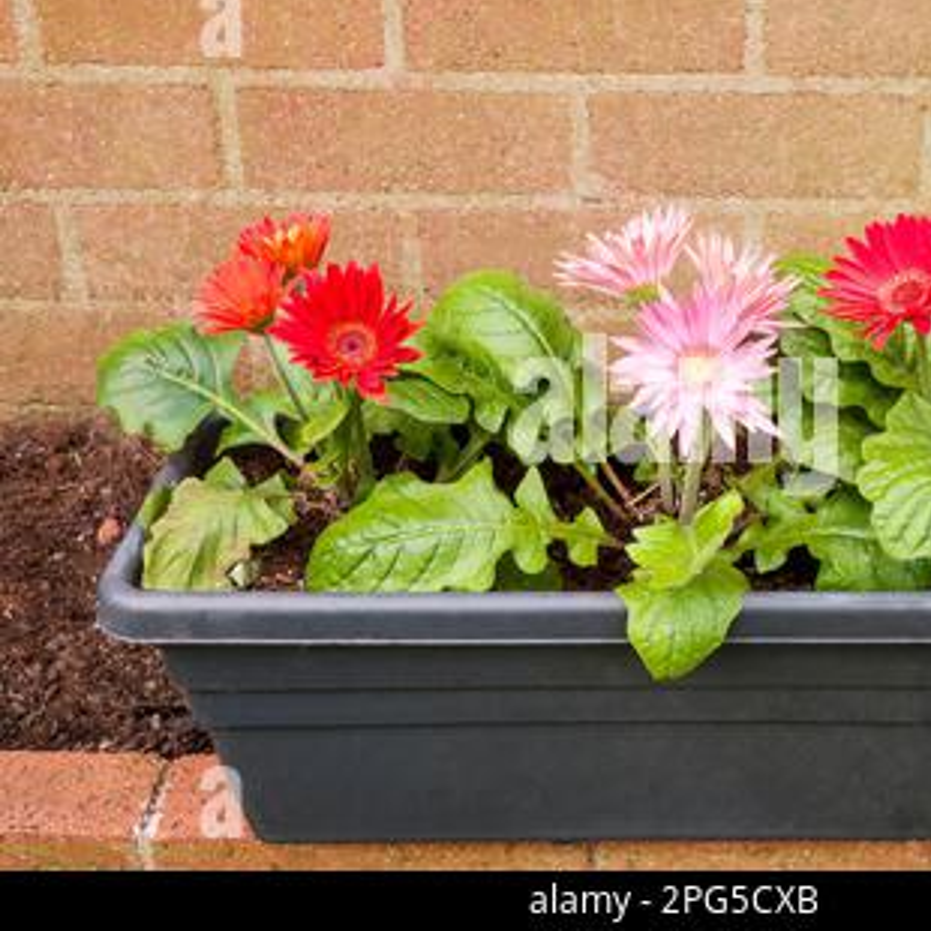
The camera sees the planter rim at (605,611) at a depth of 4.2 ft.
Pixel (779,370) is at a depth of 4.6 ft.
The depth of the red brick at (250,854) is 4.6 ft.
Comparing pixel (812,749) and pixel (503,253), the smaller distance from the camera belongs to pixel (812,749).
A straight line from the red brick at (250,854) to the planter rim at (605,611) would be 0.9 ft long.
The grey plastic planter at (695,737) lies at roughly 4.4 ft from the camera.
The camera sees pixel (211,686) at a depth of 4.3 ft.
